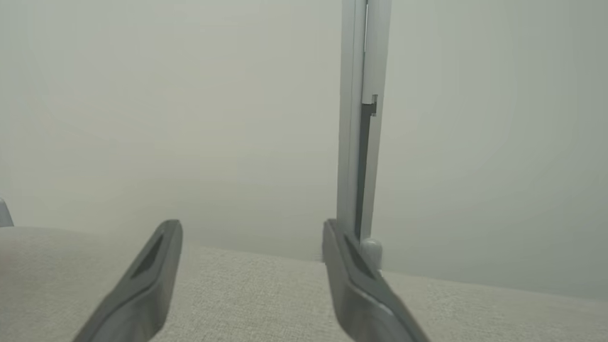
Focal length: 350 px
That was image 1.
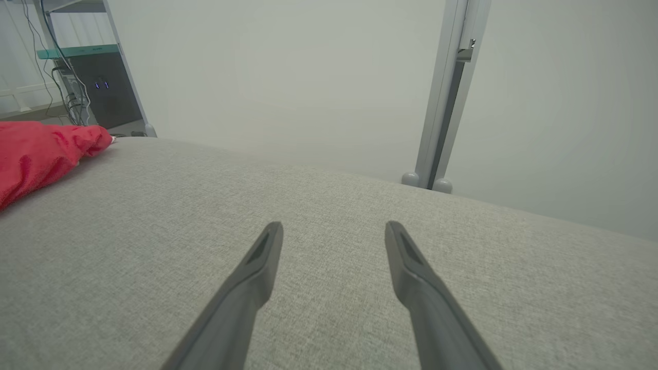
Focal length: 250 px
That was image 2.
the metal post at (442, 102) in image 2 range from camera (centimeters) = 48.8
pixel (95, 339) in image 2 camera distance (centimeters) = 11.6
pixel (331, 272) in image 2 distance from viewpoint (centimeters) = 15.3
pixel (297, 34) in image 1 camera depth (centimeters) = 59.2
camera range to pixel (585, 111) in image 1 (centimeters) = 54.3
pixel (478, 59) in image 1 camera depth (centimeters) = 55.2
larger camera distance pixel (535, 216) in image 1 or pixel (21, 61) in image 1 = pixel (21, 61) in image 1
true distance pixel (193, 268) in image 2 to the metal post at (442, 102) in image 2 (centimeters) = 51.1
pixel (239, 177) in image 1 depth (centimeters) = 69.3
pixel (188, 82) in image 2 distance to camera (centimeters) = 74.3
